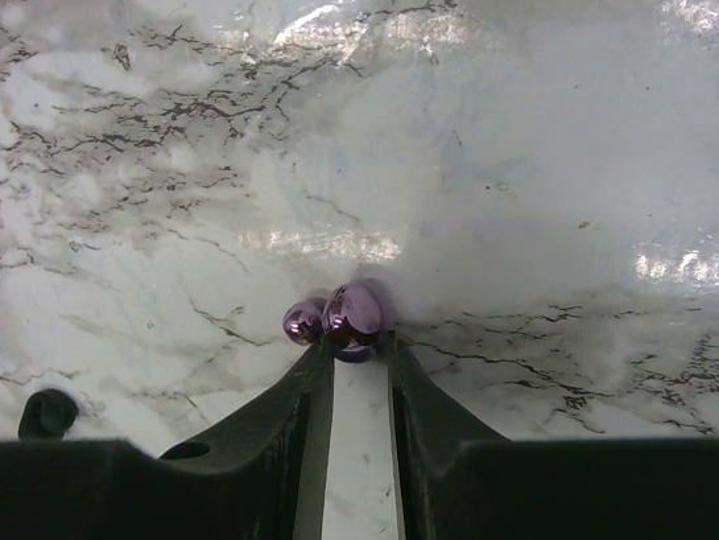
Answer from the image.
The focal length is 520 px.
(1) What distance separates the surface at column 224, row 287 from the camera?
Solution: About 0.167 meters.
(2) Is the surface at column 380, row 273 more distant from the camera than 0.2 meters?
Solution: no
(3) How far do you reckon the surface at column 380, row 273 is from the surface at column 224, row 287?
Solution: Roughly 0.053 meters.
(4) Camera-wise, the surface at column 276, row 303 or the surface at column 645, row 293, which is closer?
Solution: The surface at column 645, row 293, it seems.
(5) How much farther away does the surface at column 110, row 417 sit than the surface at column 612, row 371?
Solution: The surface at column 110, row 417 sits 0.082 meters further back.
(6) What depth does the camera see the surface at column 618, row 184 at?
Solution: That's 0.115 meters.
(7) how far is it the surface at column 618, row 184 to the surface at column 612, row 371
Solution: About 0.049 meters apart.
